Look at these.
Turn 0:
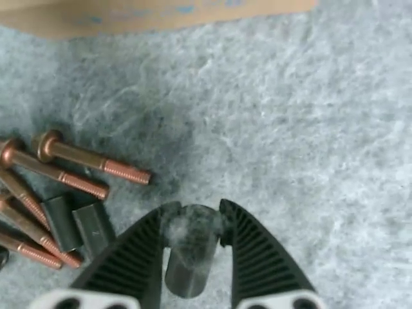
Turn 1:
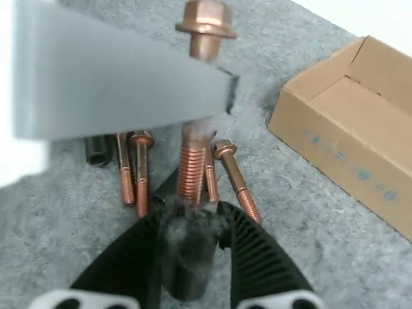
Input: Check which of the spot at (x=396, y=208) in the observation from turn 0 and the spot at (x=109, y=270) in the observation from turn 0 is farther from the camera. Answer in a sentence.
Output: From the camera's viewpoint, the farther of the spot at (x=396, y=208) in the observation from turn 0 and the spot at (x=109, y=270) in the observation from turn 0 is the spot at (x=396, y=208) in the observation from turn 0.
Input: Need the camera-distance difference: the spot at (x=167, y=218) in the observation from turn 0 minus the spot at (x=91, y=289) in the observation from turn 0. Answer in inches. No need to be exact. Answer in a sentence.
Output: The extra depth of the spot at (x=167, y=218) in the observation from turn 0 over the spot at (x=91, y=289) in the observation from turn 0 is 1 in.
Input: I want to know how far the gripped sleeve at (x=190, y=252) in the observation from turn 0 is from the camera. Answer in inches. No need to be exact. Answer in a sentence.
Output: The distance between the lens and the gripped sleeve at (x=190, y=252) in the observation from turn 0 is 4 in.
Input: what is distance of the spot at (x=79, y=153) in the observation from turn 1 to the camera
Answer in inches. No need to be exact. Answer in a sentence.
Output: Judging by eye, the spot at (x=79, y=153) in the observation from turn 1 is 9 in from the camera.
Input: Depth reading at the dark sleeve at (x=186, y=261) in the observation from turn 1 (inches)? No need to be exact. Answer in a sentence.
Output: The depth at the dark sleeve at (x=186, y=261) in the observation from turn 1 is 4 in.
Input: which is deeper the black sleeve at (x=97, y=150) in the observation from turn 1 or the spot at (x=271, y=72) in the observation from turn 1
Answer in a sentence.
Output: In terms of distance to the camera, between the black sleeve at (x=97, y=150) in the observation from turn 1 and the spot at (x=271, y=72) in the observation from turn 1 the larger belongs to the spot at (x=271, y=72) in the observation from turn 1.
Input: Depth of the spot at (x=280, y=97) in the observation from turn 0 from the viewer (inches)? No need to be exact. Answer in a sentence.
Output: The spot at (x=280, y=97) in the observation from turn 0 has a depth from the camera of 6 in.
